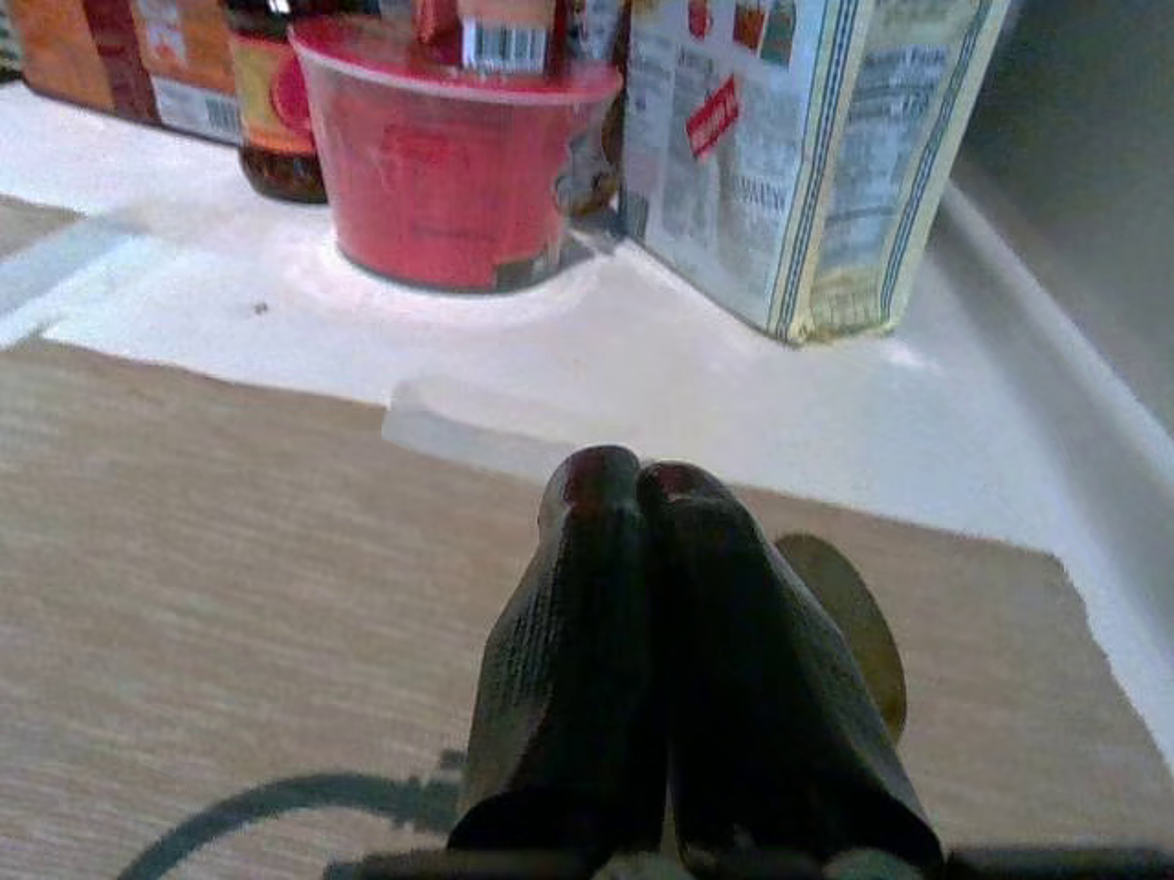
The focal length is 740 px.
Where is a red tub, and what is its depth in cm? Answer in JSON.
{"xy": [452, 164], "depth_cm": 26.6}
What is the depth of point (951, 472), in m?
0.244
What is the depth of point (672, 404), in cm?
25.8
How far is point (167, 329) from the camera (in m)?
0.251
